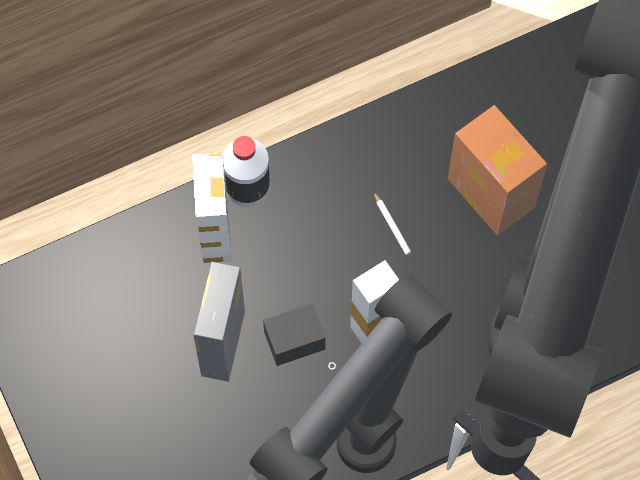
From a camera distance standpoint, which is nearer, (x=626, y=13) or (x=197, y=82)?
(x=626, y=13)

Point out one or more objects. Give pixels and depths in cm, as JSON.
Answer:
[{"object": "box", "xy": [369, 297], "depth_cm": 236.7}]

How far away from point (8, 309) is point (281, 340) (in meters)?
0.378

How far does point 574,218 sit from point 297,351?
2.148 ft

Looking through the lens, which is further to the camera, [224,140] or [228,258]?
[224,140]

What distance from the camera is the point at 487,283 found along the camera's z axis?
257.2cm

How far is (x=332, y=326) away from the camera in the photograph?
254.9cm

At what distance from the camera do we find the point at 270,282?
8.438 ft

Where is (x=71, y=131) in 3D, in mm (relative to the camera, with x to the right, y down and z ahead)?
(-408, -178, 3110)

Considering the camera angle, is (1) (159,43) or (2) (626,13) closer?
(2) (626,13)

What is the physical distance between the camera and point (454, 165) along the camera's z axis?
2567 mm

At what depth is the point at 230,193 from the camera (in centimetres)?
259.0

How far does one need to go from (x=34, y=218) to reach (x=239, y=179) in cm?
85.9

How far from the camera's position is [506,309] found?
237.5cm

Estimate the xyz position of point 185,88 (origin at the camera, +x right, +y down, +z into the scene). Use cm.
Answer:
(-22.5, -25.3, 316.3)

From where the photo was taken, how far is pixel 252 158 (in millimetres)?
2509

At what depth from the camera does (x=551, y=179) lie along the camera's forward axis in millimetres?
2628

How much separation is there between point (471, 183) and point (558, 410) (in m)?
0.644
